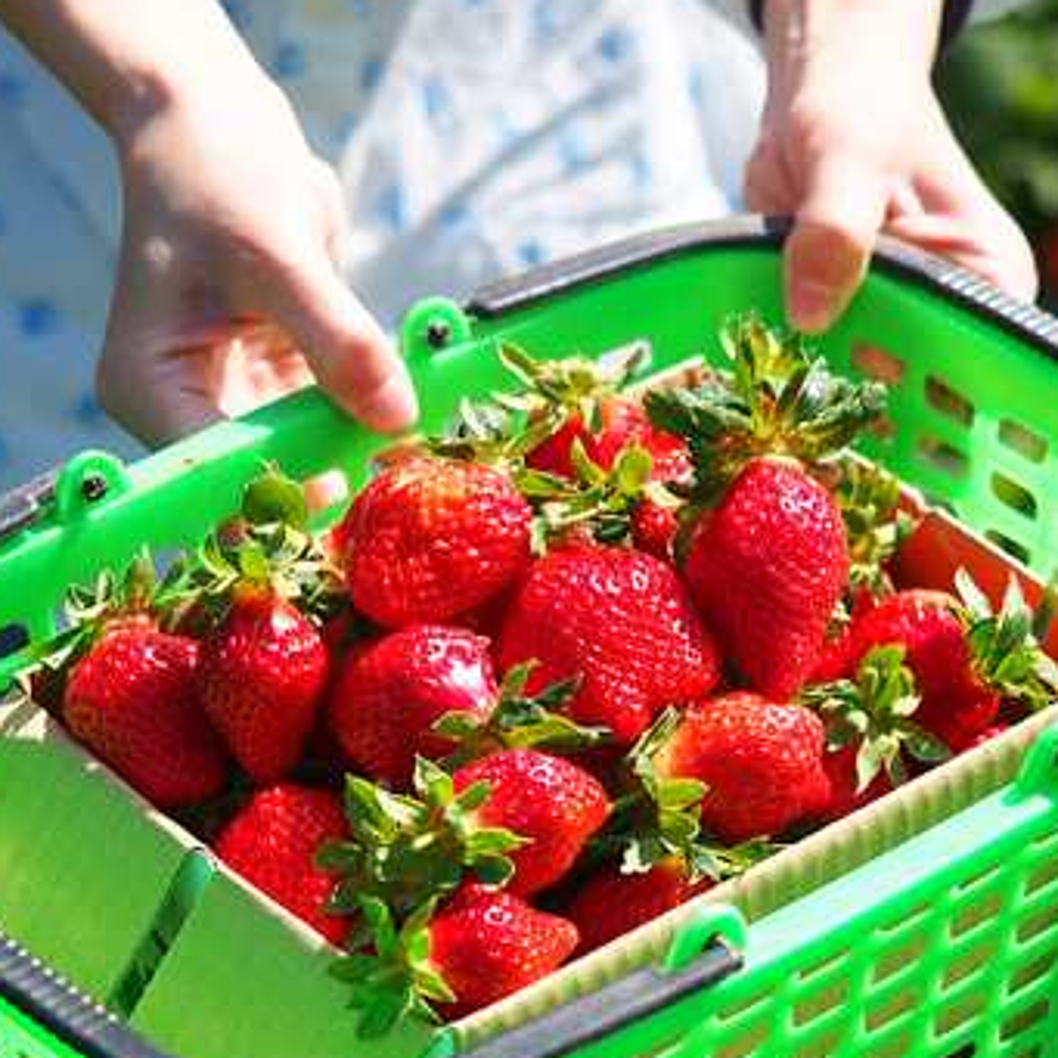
Tell me the actual length of the strawberry at (764,501). Round it. ~0.08 metres
Estimate the strawberry at (764,501)'s real width, not how big it looks in the image. Round it. ~0.03 metres
How much distance lies between the pile of strawberries at (544,671) and the strawberry at (764,501), point to point? Round it. ~0.06 metres
